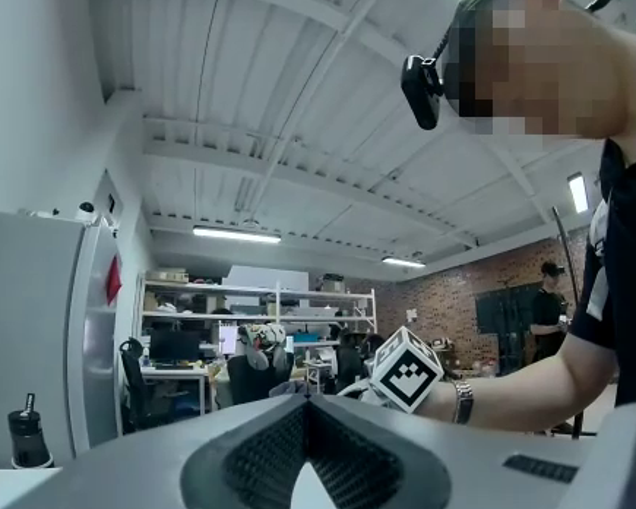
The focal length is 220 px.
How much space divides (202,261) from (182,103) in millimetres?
2674

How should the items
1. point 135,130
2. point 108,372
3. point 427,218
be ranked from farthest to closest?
point 427,218 > point 135,130 > point 108,372

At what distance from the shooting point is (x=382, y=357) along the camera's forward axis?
26.4cm

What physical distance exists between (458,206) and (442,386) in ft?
11.70

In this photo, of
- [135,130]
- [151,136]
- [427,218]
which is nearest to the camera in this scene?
[135,130]

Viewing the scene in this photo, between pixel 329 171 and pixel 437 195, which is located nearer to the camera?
pixel 329 171

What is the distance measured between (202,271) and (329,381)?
310.0 cm

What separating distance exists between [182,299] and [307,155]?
2836mm

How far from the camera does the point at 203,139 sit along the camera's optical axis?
1876 millimetres

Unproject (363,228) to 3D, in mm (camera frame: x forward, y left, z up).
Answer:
(3796, -774, 446)

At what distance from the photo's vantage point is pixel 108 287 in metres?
0.59

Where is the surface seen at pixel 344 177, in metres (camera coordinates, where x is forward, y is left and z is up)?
(2.573, -0.309, 0.902)

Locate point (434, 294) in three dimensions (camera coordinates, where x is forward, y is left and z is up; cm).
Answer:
(458.8, -261.6, -83.6)

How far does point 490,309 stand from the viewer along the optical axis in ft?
9.85

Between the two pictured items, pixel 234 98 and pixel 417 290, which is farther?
pixel 417 290

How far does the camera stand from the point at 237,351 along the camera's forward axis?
1456 millimetres

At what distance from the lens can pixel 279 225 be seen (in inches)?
143.96

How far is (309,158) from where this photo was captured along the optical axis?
227.2 cm

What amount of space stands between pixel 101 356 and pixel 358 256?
4.37 metres

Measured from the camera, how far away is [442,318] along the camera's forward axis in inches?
168.92

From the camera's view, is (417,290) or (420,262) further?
(417,290)

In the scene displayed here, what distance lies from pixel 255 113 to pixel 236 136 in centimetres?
32.4

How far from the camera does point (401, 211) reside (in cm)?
305.4
